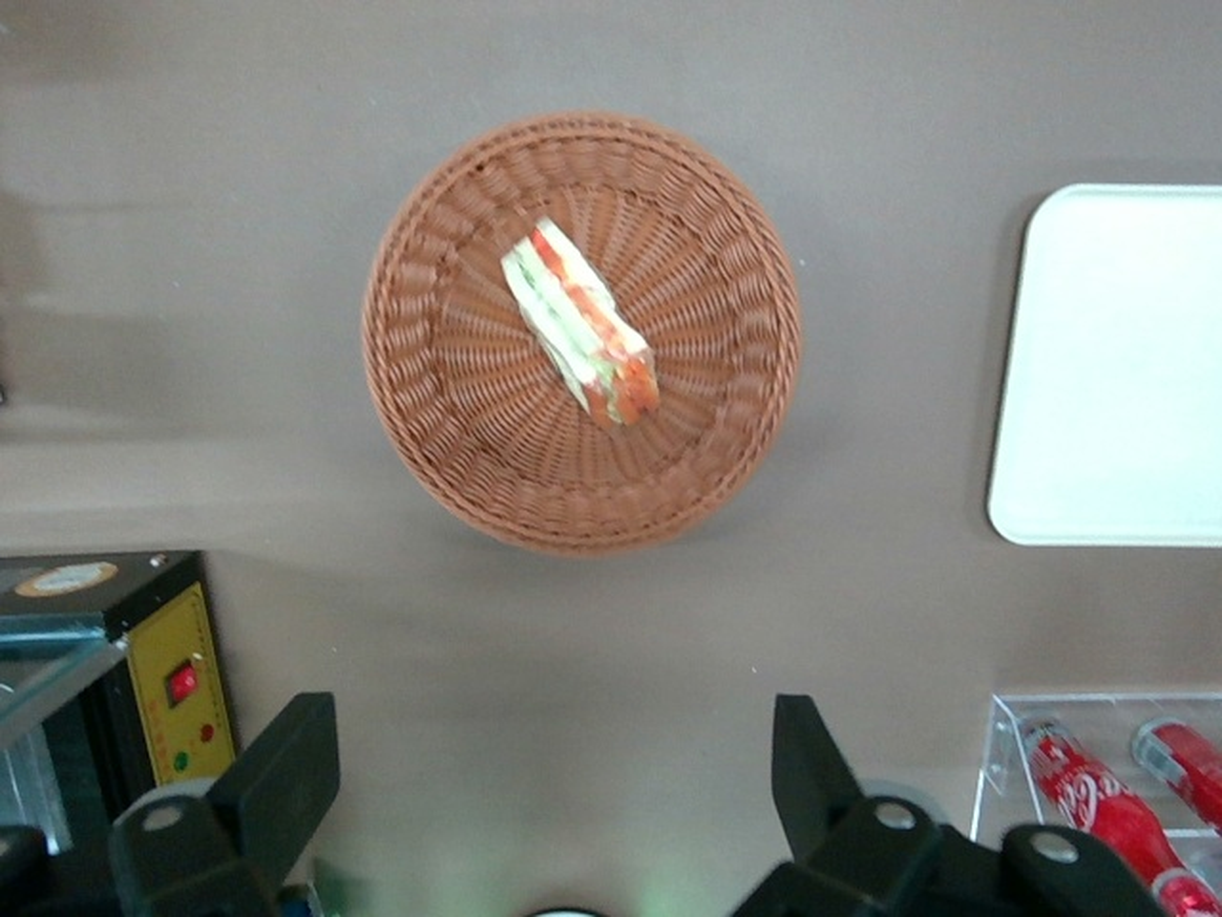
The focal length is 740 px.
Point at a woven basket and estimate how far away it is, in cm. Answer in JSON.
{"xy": [482, 419], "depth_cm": 55.0}
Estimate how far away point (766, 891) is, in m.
0.083
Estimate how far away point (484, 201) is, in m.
0.501
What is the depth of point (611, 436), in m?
0.555
